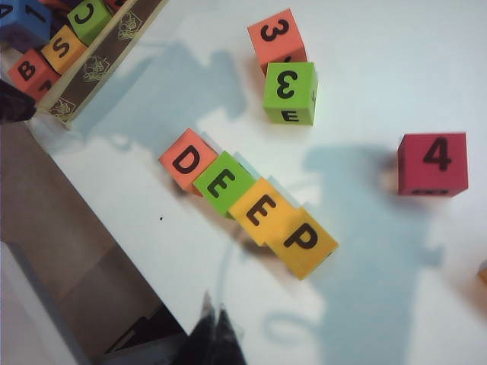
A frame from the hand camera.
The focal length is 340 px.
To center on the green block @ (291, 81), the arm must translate right.
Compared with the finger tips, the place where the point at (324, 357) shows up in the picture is lower.
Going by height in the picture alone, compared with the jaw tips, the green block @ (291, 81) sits higher.
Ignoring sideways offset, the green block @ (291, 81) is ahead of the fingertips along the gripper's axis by 0.303 metres.
